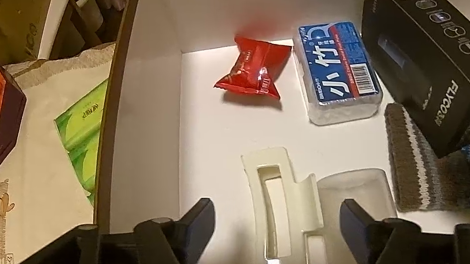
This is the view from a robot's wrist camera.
Input: If a robot misplaced the blue-and-white pack onto the red sachet at (260, 59)'s location, which direction in the image fixes it, left or right?
Output: Right.
Input: From the camera's view, which side of the blue-and-white pack should I push, left or right, to slide it away from the red sachet at (260, 59)?
Output: Left.
